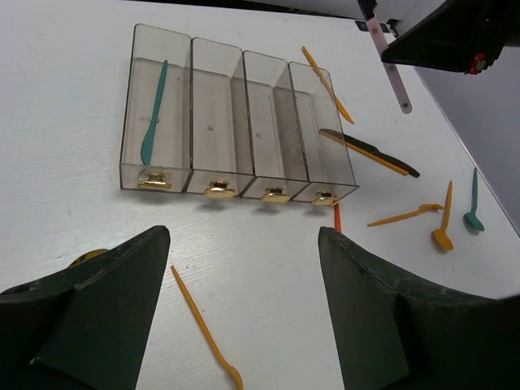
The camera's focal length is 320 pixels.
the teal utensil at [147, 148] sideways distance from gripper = Left: 14.0 centimeters.
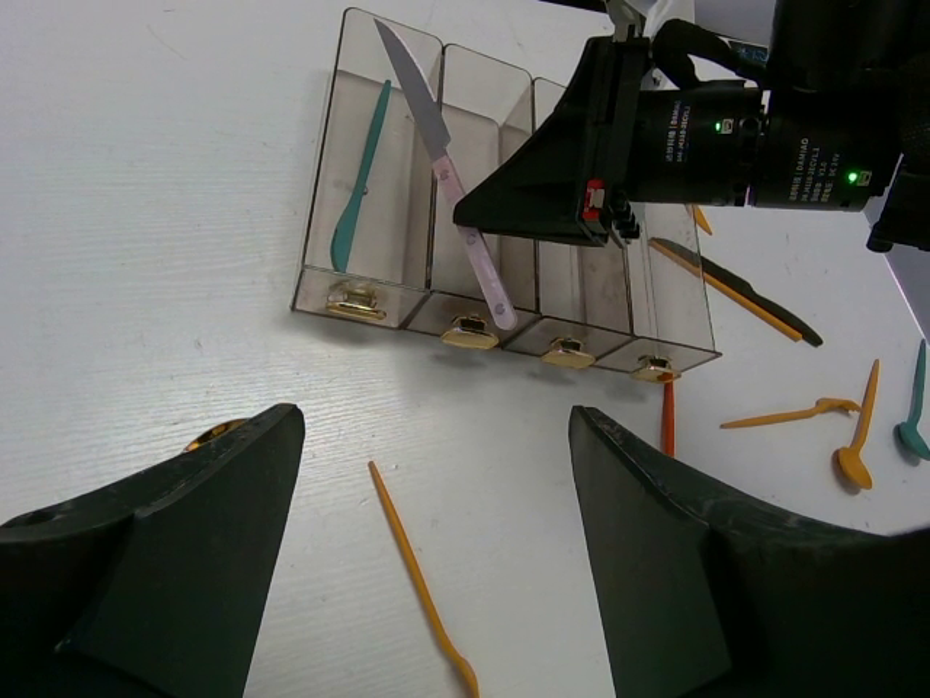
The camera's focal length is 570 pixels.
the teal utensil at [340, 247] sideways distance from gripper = Left: 7.9 centimeters.
